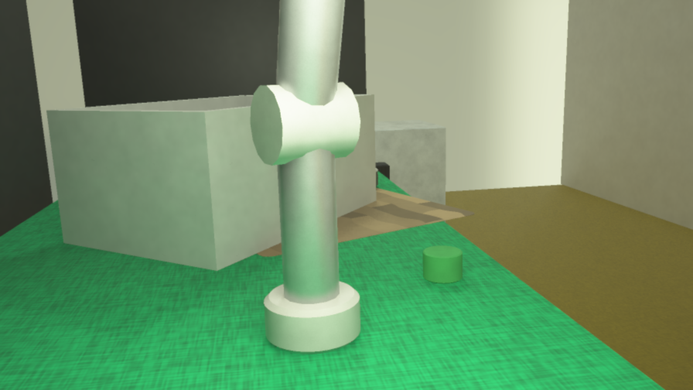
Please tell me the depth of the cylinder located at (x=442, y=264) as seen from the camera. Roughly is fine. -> ~58 cm
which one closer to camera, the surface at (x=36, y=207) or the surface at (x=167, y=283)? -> the surface at (x=167, y=283)
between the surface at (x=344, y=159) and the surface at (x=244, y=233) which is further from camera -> the surface at (x=344, y=159)
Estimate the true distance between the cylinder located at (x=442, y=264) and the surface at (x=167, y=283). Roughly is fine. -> ~28 cm
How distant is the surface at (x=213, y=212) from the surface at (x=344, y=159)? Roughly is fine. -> ~28 cm
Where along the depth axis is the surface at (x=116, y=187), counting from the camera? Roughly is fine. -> ~69 cm
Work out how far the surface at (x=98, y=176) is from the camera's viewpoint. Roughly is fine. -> ~71 cm
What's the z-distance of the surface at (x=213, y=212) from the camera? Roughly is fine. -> ~63 cm
